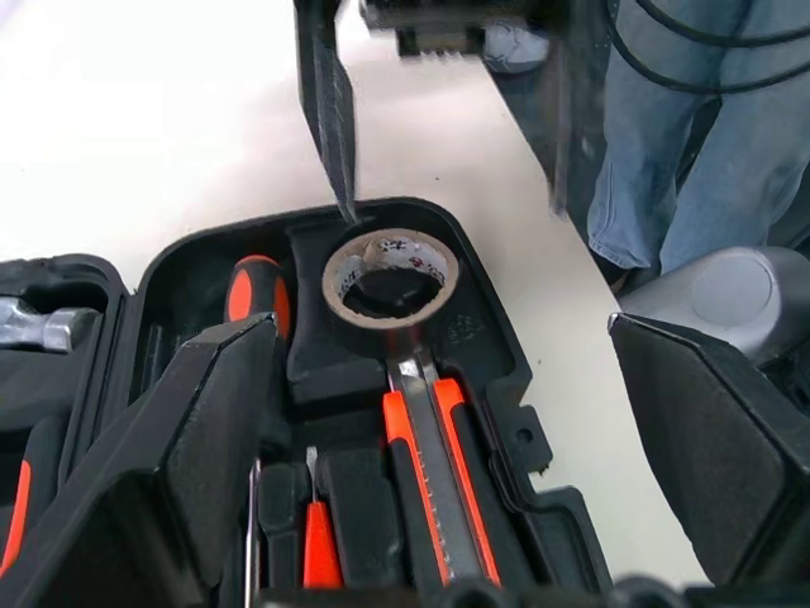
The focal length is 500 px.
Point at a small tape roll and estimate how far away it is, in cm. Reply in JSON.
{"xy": [392, 247], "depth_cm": 20.9}
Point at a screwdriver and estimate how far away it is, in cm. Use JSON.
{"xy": [322, 566], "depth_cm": 14.4}
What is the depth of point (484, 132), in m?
0.293
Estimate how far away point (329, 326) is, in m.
0.194
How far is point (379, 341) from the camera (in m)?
0.181
